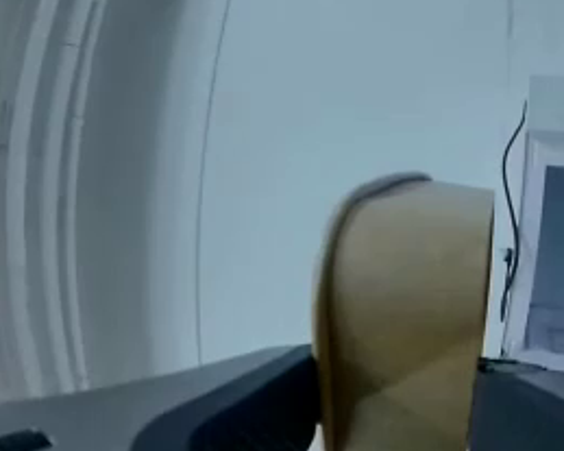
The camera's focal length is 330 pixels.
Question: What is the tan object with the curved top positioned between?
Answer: It is between the two dark gripper fingers.

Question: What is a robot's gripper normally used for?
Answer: It is normally used for grasping and holding objects.

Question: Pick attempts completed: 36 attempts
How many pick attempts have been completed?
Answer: 36 pick attempts have been completed.

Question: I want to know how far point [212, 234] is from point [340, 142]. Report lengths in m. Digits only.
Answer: 0.713

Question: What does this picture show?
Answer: A tilted close-up shows a tan object with a rounded top between dark gripper fingers, with pale wall-like surfaces and a dark cable behind it.

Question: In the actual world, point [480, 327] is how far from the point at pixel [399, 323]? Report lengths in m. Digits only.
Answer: 0.022

